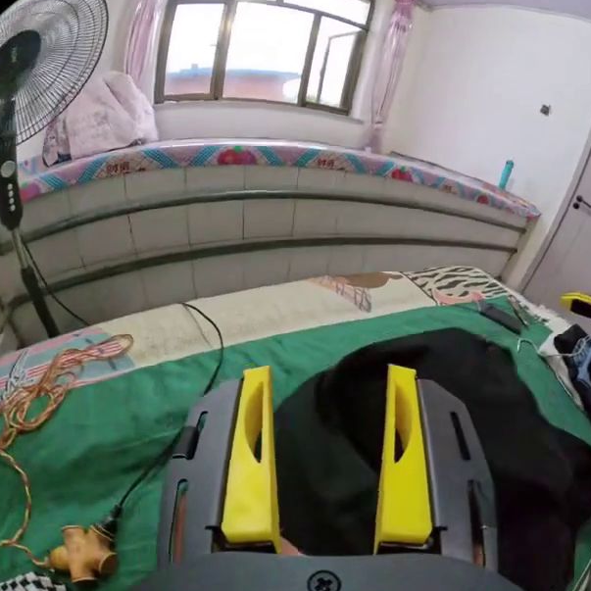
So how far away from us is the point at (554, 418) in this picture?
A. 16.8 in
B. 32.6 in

A

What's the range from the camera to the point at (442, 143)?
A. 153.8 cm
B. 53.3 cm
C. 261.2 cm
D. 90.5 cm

C

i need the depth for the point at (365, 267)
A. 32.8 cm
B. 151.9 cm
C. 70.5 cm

B

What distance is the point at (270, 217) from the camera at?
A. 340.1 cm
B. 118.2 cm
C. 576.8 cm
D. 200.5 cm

B

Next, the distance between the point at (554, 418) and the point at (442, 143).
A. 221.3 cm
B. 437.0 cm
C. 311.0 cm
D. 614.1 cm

C

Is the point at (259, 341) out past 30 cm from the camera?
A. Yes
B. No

A

